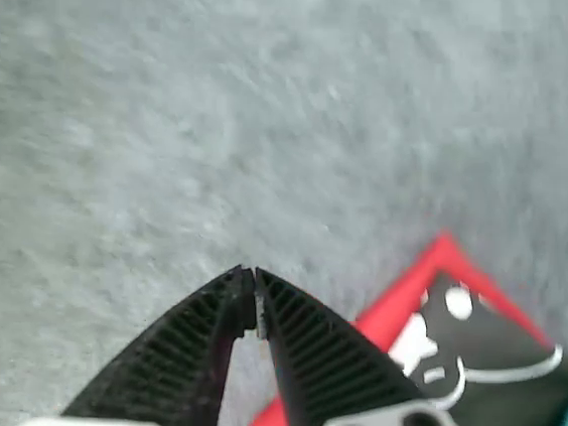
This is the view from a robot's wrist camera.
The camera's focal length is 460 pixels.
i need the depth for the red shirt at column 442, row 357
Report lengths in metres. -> From where the picture was taken, the red shirt at column 442, row 357 is about 0.199 metres away.
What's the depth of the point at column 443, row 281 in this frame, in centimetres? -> The distance from the camera to the point at column 443, row 281 is 20.6 centimetres.
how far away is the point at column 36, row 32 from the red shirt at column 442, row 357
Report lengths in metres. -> The distance of the red shirt at column 442, row 357 from the point at column 36, row 32 is about 0.220 metres.
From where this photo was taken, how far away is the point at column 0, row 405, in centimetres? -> In this image, the depth of the point at column 0, row 405 is roughly 22.3 centimetres.
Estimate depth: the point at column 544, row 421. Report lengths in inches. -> From the lens, the point at column 544, row 421 is about 7.7 inches away.
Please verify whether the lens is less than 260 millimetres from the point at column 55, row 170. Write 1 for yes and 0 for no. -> 1
